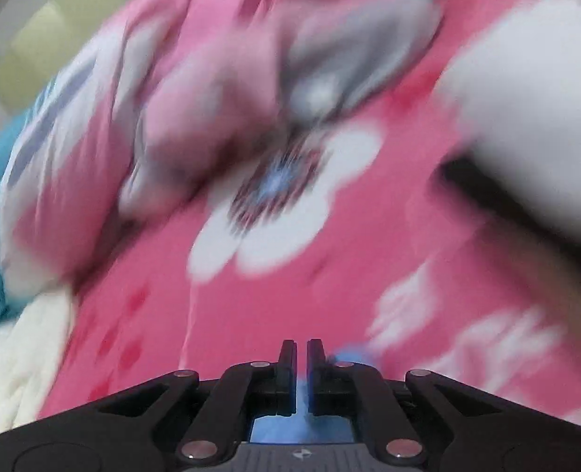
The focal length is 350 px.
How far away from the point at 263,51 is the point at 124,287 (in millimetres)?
363

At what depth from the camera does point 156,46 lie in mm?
492

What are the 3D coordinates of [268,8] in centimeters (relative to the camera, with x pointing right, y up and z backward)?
(-4.4, 43.3, -56.0)

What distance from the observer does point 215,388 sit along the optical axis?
77mm

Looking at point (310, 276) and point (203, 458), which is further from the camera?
point (310, 276)

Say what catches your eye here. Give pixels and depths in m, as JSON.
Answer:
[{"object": "pale yellow-green cupboard", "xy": [57, 33], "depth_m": 1.460}]

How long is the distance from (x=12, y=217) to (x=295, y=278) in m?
0.51

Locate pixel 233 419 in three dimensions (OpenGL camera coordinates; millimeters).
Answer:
(-12, -37, -63)

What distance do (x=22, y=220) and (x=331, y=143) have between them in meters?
0.49

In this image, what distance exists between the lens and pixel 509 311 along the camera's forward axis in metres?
0.13

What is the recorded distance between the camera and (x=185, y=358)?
0.26 metres

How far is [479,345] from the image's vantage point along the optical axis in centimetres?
13.1

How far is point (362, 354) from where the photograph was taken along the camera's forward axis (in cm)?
16.7

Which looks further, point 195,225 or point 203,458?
point 195,225

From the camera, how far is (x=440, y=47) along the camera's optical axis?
38.8cm

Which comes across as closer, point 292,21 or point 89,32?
point 292,21

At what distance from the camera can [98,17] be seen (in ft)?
4.94

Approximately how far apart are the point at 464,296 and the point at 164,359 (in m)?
0.25
